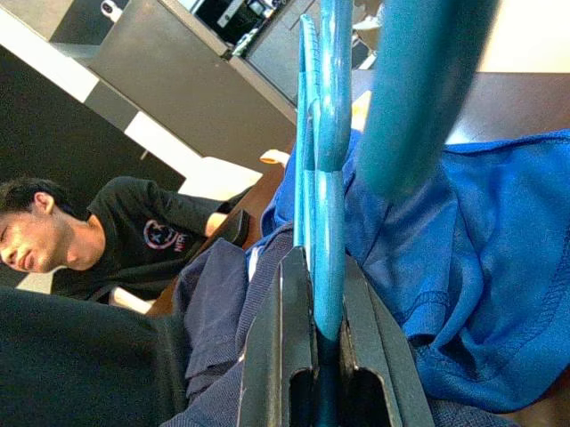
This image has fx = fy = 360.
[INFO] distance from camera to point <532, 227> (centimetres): 15.6
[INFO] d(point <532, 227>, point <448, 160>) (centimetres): 5.8
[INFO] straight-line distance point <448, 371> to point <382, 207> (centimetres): 8.5
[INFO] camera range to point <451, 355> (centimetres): 13.8
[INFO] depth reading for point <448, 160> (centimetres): 19.9
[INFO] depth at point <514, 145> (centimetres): 18.4
